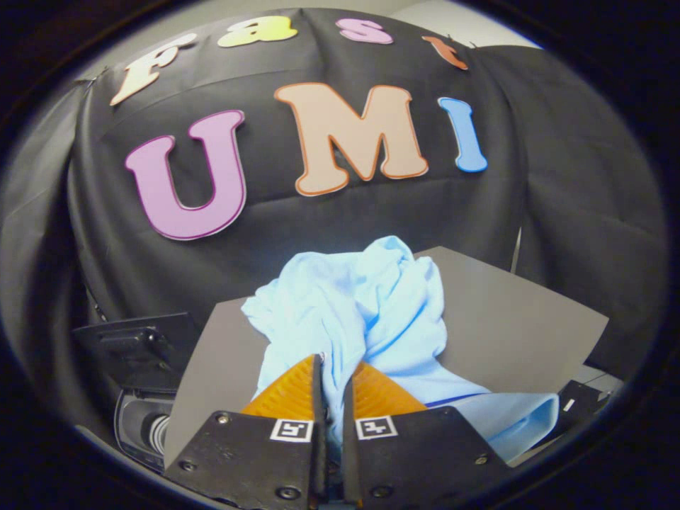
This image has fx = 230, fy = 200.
What distance separates the spot at column 235, row 401 from the camera in inches? 4.9 in.
Is the spot at column 258, row 270 nearer to the point the photo was taken from than the spot at column 352, row 146? No.
Find the depth of the spot at column 362, row 105. I need it in inches. 15.5 in.
